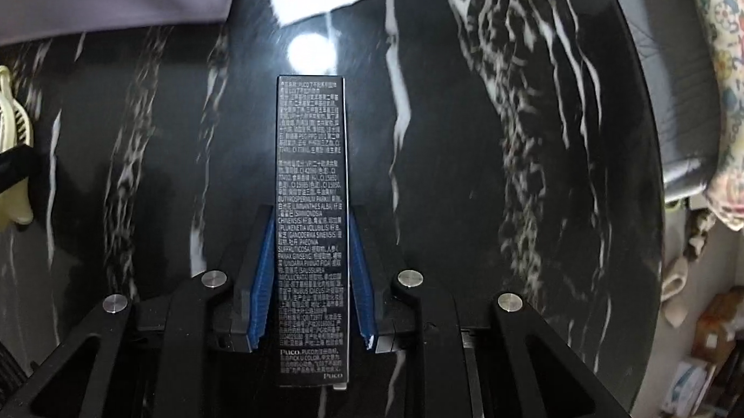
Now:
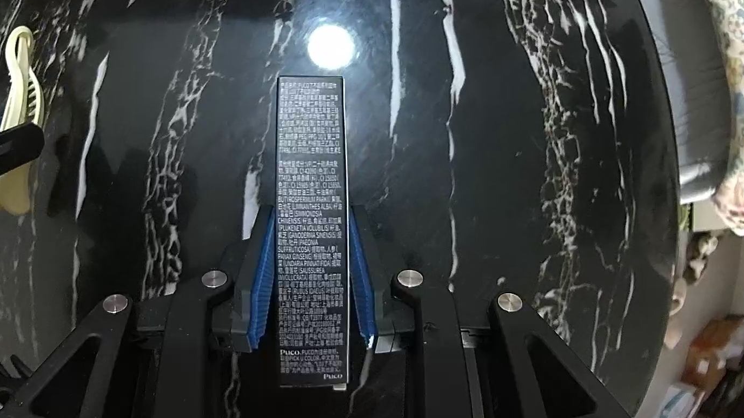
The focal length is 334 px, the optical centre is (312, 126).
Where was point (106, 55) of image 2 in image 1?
[59, 112]
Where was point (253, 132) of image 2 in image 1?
[193, 191]
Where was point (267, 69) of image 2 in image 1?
[202, 126]
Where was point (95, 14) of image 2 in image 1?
[47, 68]
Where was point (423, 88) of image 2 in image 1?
[362, 134]
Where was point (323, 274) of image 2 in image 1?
moved
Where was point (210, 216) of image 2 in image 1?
[162, 272]
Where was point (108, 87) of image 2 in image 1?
[63, 146]
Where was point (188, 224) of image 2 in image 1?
[144, 279]
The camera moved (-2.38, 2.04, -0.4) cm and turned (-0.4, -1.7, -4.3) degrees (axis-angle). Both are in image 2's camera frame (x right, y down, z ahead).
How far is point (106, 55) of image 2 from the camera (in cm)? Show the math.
In image 1: (59, 112)
Lens distortion: too large to triangulate
Estimated depth ≈ 15.8 cm
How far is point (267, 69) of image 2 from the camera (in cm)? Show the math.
In image 1: (202, 126)
Lens distortion: small
Corrected for the turn = (202, 126) rotated by (0.4, 1.7, 4.3) degrees = (213, 116)
Shift in x = 213 - 267 = -54 px
Pixels from centre = 213 - 312 = -99 px
Depth = (focal length · move right - pixels from centre · move ahead) / shift = (334 · (-2.38) - (-99) · (-0.4)) / (-54) = (-794.92 - 39.6) / (-54) = -834.52 / (-54) = 15.5 cm
